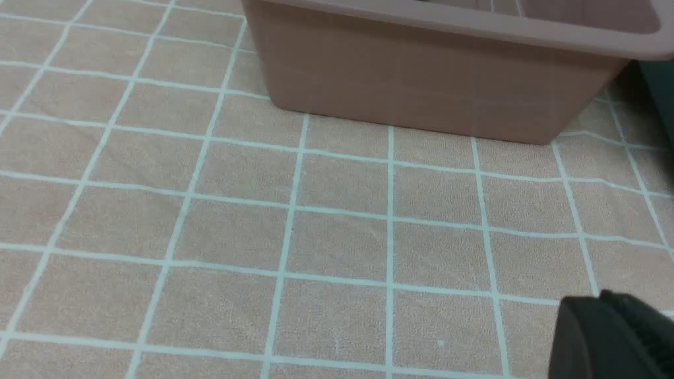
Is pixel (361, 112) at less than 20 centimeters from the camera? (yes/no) No.
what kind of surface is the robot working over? Beige-pink cloth with a pale green grid
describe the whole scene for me A brown plastic bin sits at the top of the frame on a beige-pink surface with a pale green grid pattern. The rest of the surface is mostly clear. Something dark, likely part of the gripper, pokes in at the bottom right corner.
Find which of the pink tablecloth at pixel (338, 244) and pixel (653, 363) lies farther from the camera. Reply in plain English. The pink tablecloth at pixel (338, 244) is farther.
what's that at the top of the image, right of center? It's a brown plastic bin with a rounded rim, partly cut off by the frame.
